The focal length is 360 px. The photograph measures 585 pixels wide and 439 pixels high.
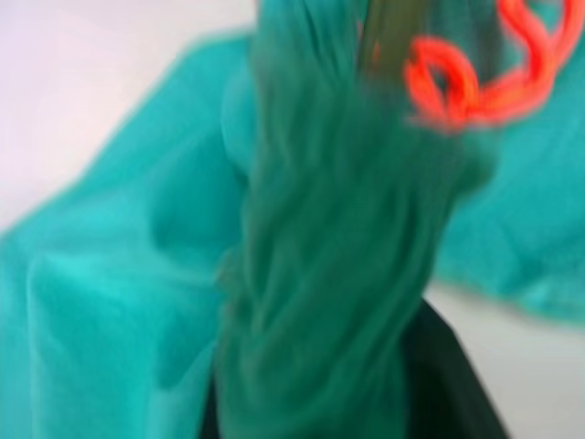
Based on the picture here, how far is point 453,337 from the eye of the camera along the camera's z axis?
7.0 centimetres

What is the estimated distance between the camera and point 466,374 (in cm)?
6.3

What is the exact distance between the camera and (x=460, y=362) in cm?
6.5
